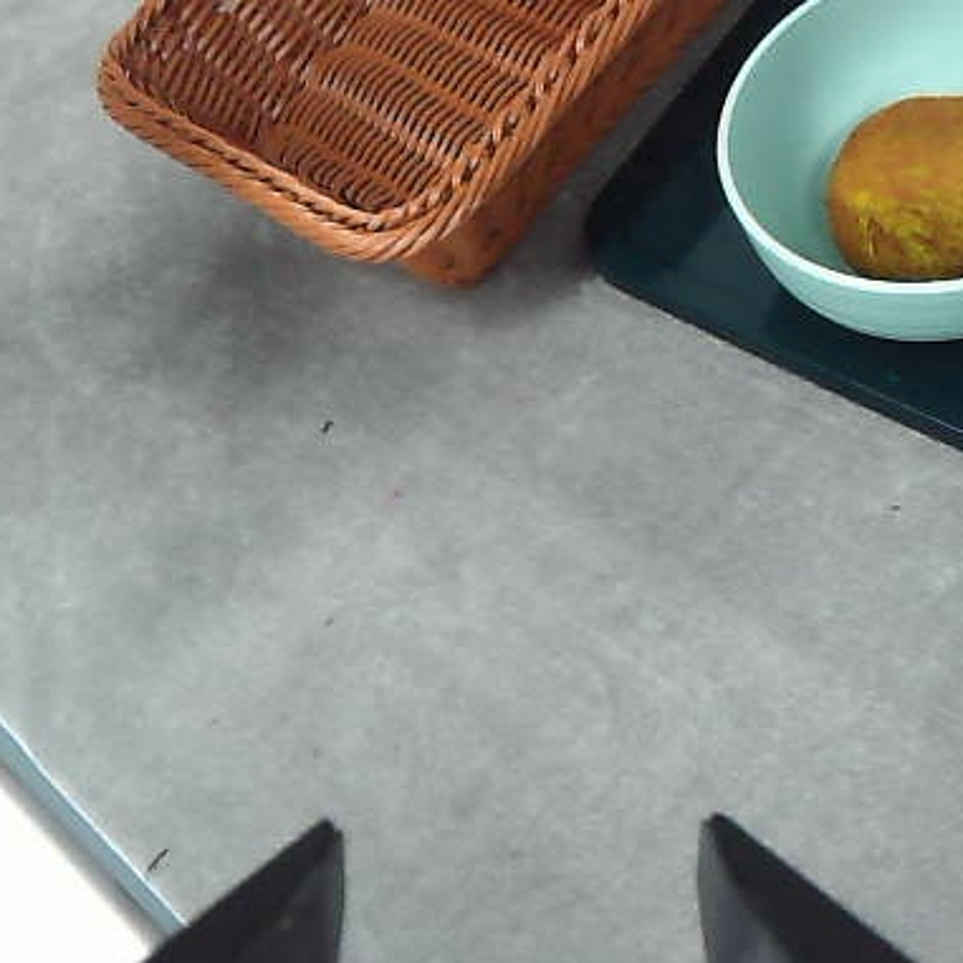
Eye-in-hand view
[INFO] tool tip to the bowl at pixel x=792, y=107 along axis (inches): 11
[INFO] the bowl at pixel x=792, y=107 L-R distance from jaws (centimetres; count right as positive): 8
